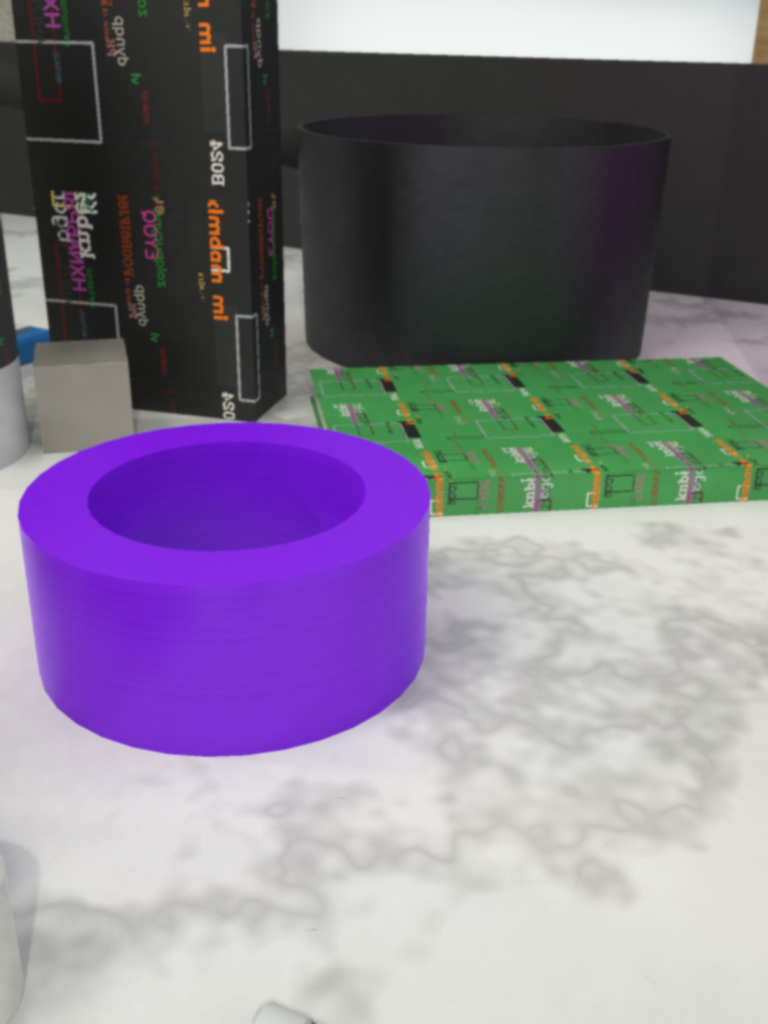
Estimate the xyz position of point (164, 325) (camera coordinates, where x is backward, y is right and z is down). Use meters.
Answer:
(-0.483, -0.098, -0.083)

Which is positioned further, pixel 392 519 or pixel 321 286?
pixel 321 286

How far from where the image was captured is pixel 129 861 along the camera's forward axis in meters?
0.235

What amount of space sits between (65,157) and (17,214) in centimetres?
58.1

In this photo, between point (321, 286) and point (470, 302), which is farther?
point (321, 286)

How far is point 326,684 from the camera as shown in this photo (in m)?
0.269

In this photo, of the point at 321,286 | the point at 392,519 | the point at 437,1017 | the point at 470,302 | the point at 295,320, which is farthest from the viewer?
the point at 295,320

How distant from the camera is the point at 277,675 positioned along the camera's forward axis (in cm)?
26.2

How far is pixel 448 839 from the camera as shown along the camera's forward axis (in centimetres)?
24.2

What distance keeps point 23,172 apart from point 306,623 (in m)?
0.845

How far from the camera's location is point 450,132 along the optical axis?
26.61 inches

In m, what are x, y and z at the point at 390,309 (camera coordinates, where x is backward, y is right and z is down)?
(-0.539, 0.003, -0.101)

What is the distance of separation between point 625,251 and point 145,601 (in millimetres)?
371

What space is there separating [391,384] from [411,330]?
52mm

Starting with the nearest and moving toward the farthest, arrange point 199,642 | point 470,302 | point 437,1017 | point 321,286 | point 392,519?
point 437,1017 < point 199,642 < point 392,519 < point 470,302 < point 321,286

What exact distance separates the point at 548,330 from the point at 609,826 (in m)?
0.332

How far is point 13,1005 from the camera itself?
197mm

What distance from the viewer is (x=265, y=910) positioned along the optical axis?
222 millimetres

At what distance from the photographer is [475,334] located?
0.532 m

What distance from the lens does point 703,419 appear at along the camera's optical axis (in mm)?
460

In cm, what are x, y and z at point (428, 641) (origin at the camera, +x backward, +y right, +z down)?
(-32.0, 1.3, 3.8)

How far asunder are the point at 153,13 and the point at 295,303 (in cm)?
28.0

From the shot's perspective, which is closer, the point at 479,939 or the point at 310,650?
the point at 479,939
